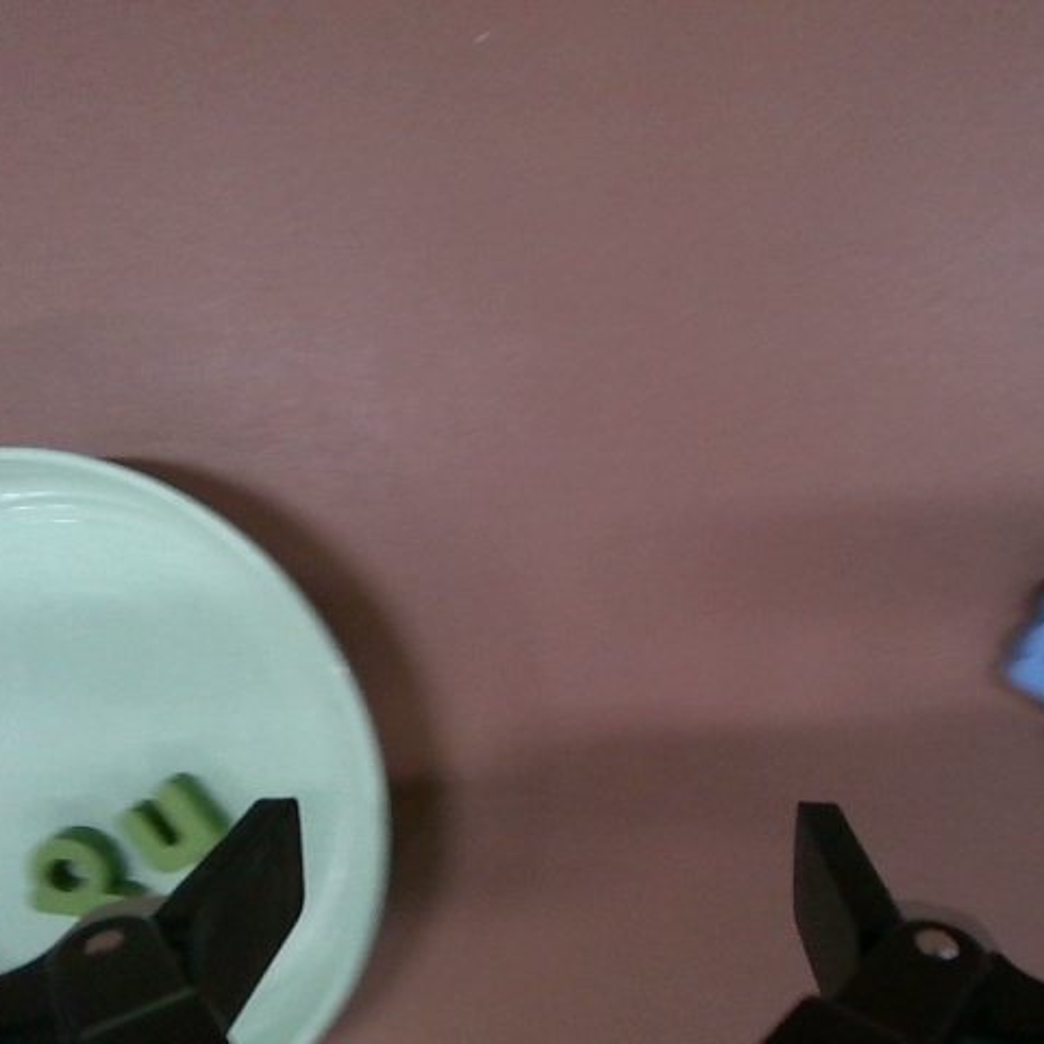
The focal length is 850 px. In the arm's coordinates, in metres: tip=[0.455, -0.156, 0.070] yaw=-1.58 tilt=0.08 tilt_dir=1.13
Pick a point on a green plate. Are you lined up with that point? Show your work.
Green plate: pixel (103, 642)
Going straight down, the gripper lands at: (584, 734)
Gap right in the picture ~ -0.140 m
Gap up in the picture ~ 0.029 m
Picture right, in the arm's axes = (cos(yaw), sin(yaw)) = (cos(-1.58), sin(-1.58)) = (-0.009, -1.000)
Picture up, in the arm's axes = (-sin(yaw), cos(yaw)) = (1.000, -0.009)
Move = gap right * picture right + gap up * picture up = -0.140 * (-0.009, -1.000) + 0.029 * (1.000, -0.009) = (0.030, 0.140) m
Goal = tip + move = (0.455, -0.156) + (0.030, 0.140) = (0.485, -0.016) m
Distance to move = sqrt(0.030**2 + 0.140**2) = 0.143 m
Lined up (within 0.02 m)? 0.143 >= 0.02, so no
